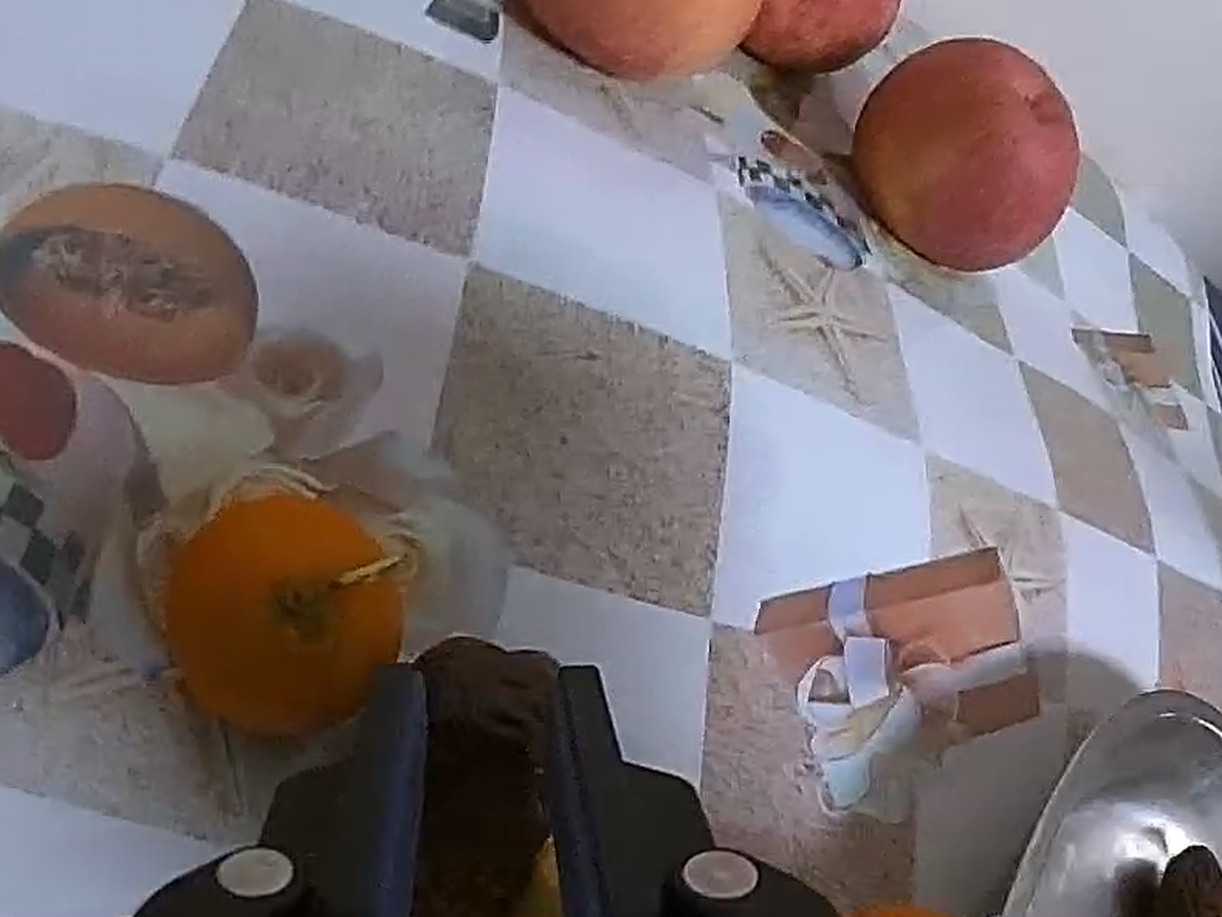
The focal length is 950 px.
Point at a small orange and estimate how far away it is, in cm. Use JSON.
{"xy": [281, 598], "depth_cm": 12.8}
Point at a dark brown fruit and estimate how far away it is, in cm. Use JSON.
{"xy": [1193, 899], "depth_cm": 20.1}
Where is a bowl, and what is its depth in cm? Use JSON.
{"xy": [1157, 781], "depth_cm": 22.1}
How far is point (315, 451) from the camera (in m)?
0.171
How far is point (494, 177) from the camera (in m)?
0.212
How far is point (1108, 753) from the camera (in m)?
0.192
